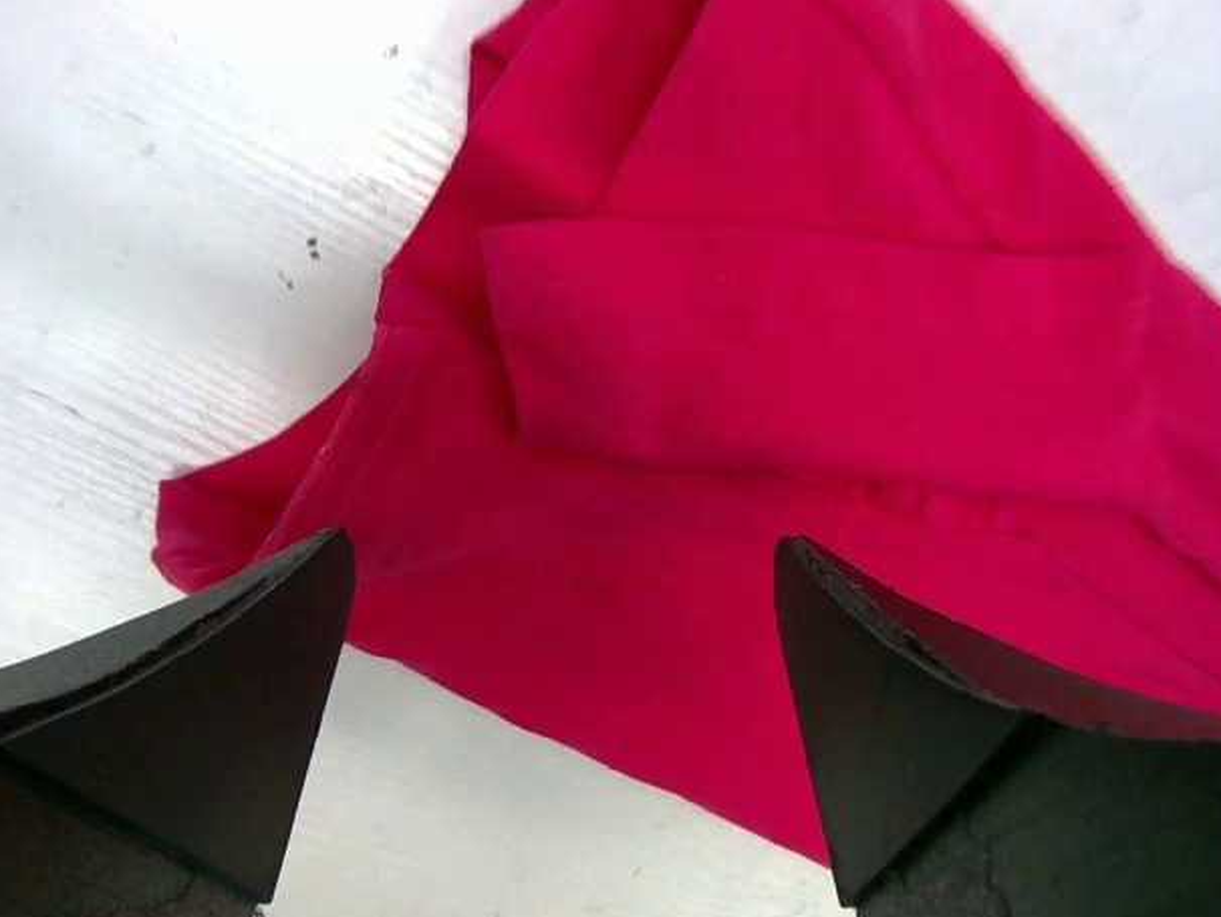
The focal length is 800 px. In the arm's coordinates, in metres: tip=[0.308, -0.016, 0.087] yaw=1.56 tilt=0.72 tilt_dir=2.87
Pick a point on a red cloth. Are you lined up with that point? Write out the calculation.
Red cloth: pixel (760, 267)
Going straight down, the gripper lands at: (521, 470)
Offset right in the image ≈ 0.064 m
Offset up in the image ≈ 0.055 m
Image right, in the arm's axes = (cos(yaw), sin(yaw)) = (cos(1.56), sin(1.56)) = (0.011, 1.000)
Image up, in the arm's axes = (-sin(yaw), cos(yaw)) = (-1.000, 0.011)
Move = offset right × image right + offset up × image up = 0.064 × (0.011, 1.000) + 0.055 × (-1.000, 0.011) = (-0.054, 0.065) m
Target = tip + move = (0.308, -0.016) + (-0.054, 0.065) = (0.254, 0.049) m
Length of the move = √((-0.054)² + 0.065²) = 0.085 m
Lined up (within 0.02 m)? 0.085 ≥ 0.02, so no
